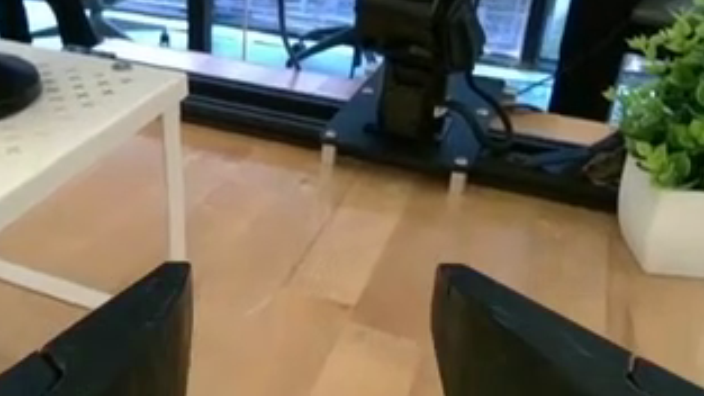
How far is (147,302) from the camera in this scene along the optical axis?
0.285 ft

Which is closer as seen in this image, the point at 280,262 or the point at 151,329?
the point at 151,329

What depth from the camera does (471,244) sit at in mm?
537

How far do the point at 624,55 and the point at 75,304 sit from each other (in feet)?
2.451

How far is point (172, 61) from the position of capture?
2.577ft

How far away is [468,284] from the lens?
10.0cm

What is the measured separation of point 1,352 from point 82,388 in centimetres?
37.3

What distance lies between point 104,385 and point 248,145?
0.586 m

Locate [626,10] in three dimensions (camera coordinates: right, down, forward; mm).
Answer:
(322, -225, 913)

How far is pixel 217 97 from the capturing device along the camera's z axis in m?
0.709

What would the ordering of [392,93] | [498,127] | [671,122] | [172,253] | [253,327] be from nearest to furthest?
[172,253] < [253,327] < [671,122] < [392,93] < [498,127]

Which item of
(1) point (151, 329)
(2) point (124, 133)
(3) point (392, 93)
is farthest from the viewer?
(3) point (392, 93)

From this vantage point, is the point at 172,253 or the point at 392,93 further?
the point at 392,93

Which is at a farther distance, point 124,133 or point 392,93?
point 392,93

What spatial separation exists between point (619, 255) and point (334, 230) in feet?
0.658

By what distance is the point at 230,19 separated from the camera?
2861 mm

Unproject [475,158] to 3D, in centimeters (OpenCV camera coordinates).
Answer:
(9.7, -3.2, 60.9)

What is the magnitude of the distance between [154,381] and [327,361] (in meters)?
0.344

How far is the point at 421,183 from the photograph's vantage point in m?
0.609

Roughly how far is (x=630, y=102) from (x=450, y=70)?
0.139m

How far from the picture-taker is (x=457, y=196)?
59.5 cm

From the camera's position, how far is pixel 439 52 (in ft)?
1.895

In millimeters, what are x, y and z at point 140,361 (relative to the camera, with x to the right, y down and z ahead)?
(-22, 17, 73)
